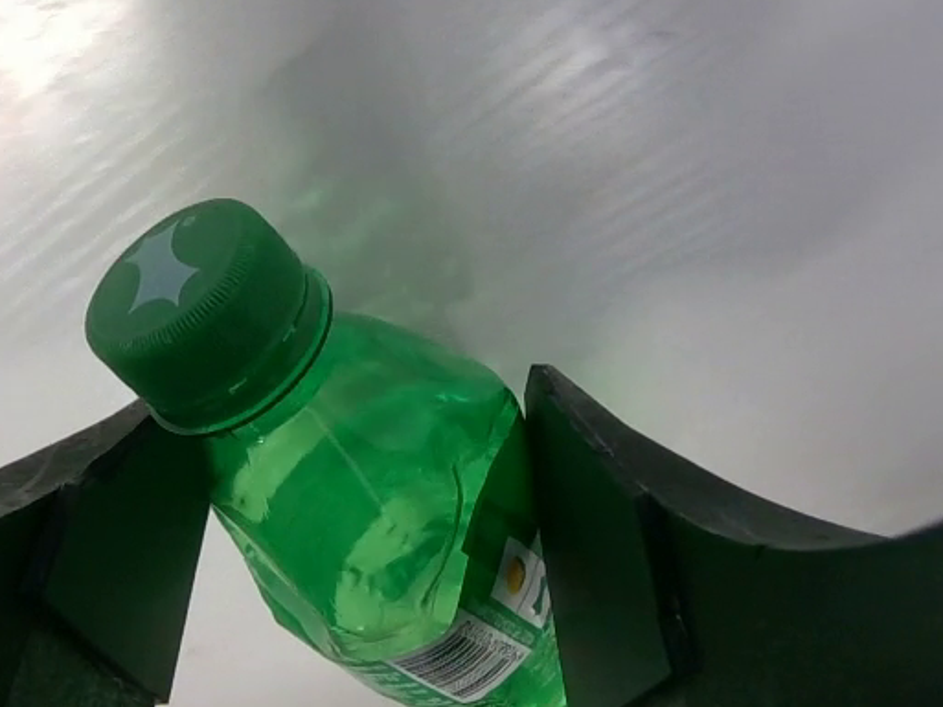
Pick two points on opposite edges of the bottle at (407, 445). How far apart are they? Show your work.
True size ≈ 5.1 cm
Edges: (245, 555), (501, 382)
Apparent size = √((501 − 245)² + (555 − 382)²) = 309 px
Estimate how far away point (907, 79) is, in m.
0.155
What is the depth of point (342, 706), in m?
0.271
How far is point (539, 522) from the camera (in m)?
0.130
